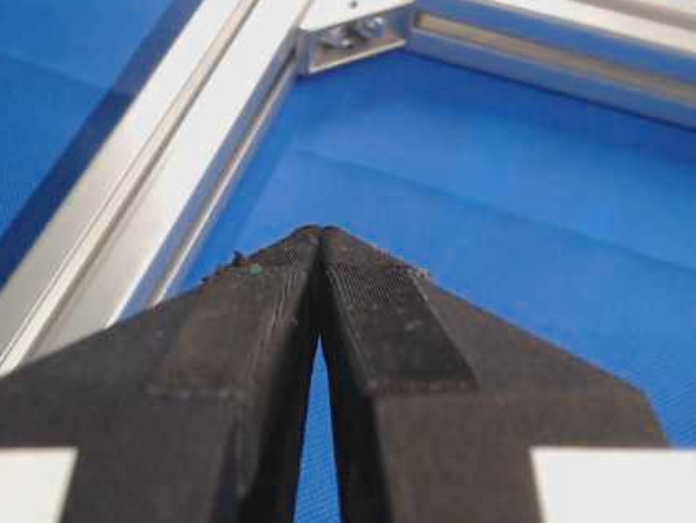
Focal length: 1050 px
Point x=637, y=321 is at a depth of 27.7 cm.
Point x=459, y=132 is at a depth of 31.2 cm.
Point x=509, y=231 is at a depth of 29.1 cm.
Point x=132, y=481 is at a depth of 6.9 cm.
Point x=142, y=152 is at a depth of 26.0 cm.
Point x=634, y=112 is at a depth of 32.6 cm.
